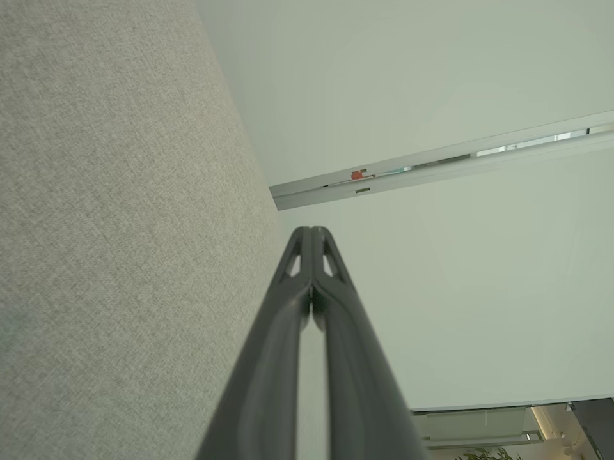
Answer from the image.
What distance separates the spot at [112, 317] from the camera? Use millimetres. approx. 167 millimetres
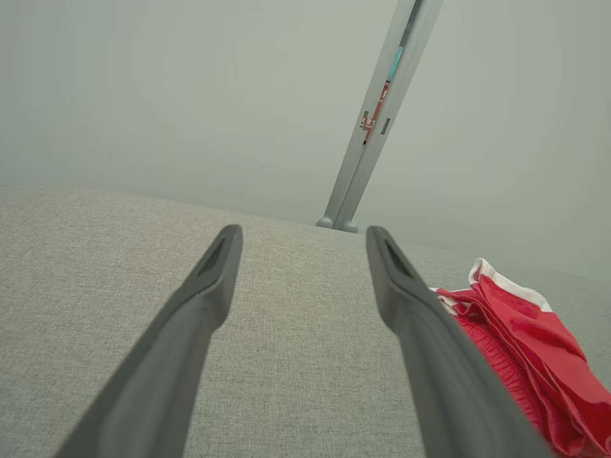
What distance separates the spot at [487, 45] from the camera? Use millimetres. approx. 604 millimetres
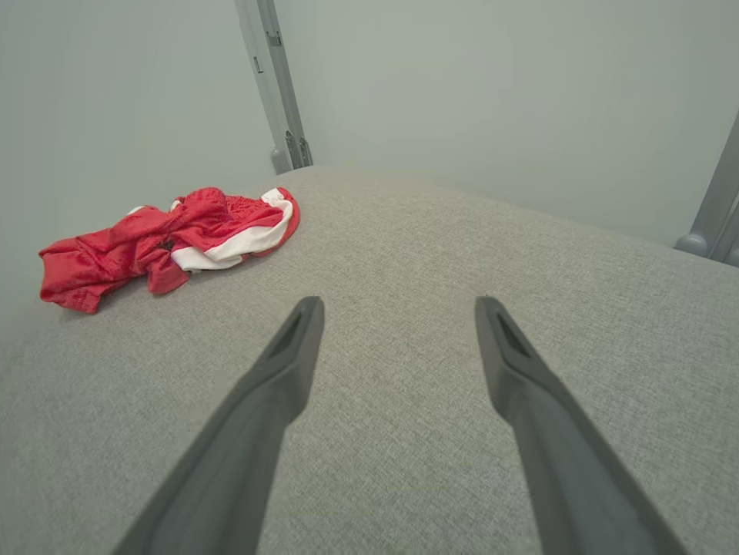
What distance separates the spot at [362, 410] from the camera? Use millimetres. approx. 225 millimetres
